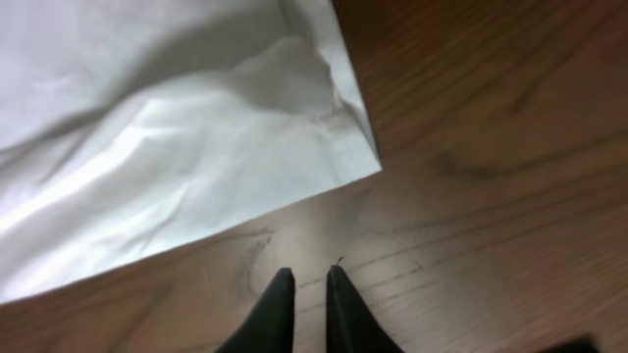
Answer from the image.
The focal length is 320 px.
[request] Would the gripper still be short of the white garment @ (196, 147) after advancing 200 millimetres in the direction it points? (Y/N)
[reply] N.
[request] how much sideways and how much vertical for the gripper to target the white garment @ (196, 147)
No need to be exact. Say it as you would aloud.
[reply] Left by seventy-three millimetres and up by three millimetres.
